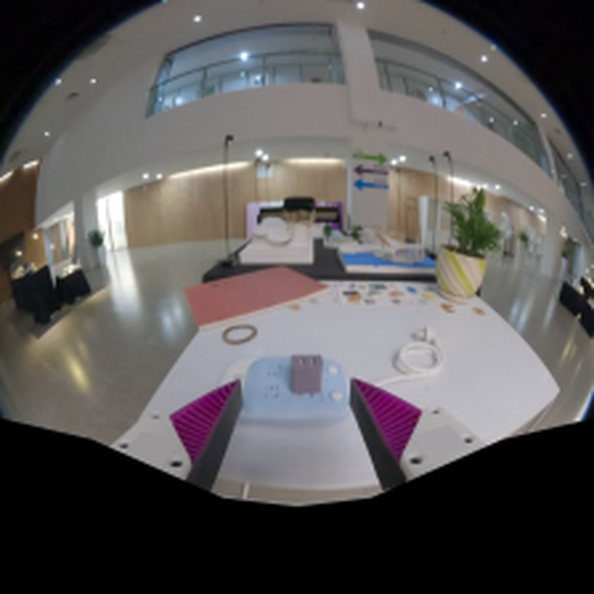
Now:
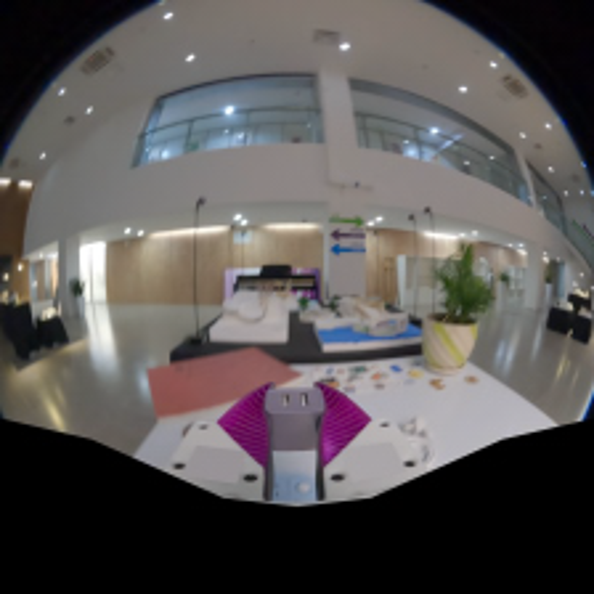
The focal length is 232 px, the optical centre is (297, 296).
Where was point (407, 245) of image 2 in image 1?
[429, 187]
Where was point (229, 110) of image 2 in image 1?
[244, 55]
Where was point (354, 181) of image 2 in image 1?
[377, 120]
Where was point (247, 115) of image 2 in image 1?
[264, 59]
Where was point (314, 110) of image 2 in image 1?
[334, 54]
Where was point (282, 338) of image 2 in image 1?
[308, 259]
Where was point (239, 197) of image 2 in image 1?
[260, 133]
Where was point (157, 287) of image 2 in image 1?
[179, 226]
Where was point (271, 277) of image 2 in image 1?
[295, 208]
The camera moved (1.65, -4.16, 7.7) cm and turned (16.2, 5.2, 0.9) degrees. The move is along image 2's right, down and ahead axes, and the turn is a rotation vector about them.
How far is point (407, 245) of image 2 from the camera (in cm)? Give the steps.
Match in image 1: (429, 187)
Lens distortion: too large to triangulate
Depth ≈ 570.0 cm
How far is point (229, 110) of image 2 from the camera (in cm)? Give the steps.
Match in image 1: (244, 55)
Lens distortion: too large to triangulate
Depth ≈ 319.1 cm
